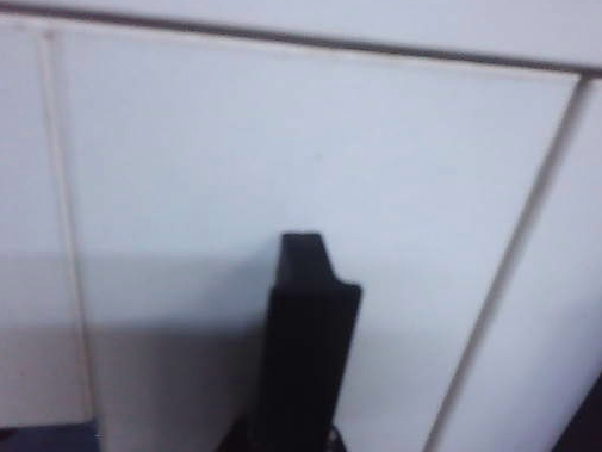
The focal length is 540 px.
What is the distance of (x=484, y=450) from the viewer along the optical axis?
0.117 meters

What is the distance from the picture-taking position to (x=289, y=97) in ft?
0.226

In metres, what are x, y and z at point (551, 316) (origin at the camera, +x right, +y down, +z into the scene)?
(0.045, 0.016, 0.096)

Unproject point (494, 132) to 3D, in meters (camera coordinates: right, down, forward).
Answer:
(0.027, -0.013, 0.074)

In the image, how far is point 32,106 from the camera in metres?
0.068

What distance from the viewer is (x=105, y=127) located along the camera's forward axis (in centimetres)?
7.0

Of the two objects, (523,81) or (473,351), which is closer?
(523,81)

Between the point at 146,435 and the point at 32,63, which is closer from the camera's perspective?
the point at 32,63

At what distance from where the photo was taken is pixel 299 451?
0.082m

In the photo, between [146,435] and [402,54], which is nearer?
[402,54]

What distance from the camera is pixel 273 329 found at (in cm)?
7.1

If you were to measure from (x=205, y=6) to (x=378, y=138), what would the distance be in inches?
1.07

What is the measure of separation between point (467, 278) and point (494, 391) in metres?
0.032

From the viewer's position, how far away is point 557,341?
0.100 metres

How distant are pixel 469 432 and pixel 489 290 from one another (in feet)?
0.130

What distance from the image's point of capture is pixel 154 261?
0.265 ft
